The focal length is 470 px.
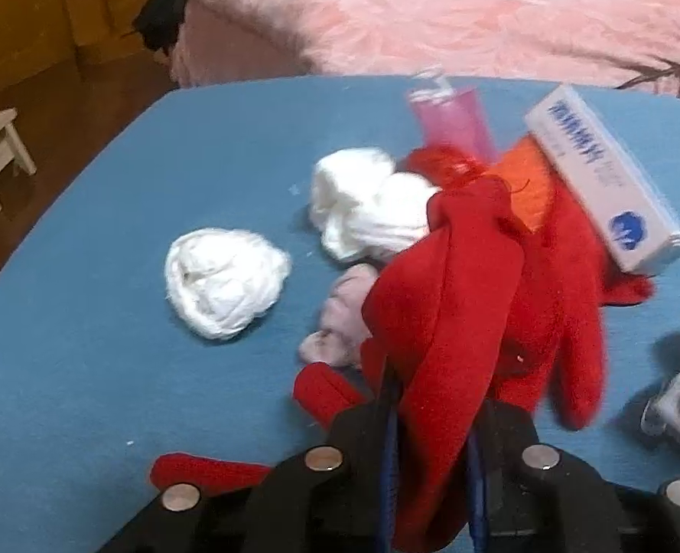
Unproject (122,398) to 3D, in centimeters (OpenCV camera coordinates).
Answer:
(-10.4, 5.7, 19.8)

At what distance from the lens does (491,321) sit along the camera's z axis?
9.5cm

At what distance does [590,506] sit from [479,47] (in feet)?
2.025

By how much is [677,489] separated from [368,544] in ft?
0.171

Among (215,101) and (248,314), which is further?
(215,101)

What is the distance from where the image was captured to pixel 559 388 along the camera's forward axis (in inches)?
6.85

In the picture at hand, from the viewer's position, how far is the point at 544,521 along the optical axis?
64 mm

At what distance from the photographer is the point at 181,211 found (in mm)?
296

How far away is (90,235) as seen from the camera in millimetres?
291

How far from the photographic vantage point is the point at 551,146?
0.209 m

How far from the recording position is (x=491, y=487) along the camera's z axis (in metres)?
0.072

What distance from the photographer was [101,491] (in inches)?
6.47

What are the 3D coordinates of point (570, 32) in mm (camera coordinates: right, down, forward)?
(345, -381, 593)

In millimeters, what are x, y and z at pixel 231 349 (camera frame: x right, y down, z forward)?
(-51, 34, 213)

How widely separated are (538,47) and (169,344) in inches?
24.62

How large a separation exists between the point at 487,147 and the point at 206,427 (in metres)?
0.209

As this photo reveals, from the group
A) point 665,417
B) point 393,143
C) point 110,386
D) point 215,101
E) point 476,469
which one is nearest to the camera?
point 476,469

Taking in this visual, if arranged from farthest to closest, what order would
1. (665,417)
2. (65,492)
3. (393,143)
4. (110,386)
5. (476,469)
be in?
(393,143) > (110,386) > (65,492) > (665,417) > (476,469)

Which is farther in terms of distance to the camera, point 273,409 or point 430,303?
point 273,409

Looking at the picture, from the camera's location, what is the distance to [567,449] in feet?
0.518

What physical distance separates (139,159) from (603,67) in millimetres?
682

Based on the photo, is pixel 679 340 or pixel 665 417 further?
pixel 679 340

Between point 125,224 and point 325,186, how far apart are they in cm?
15.4
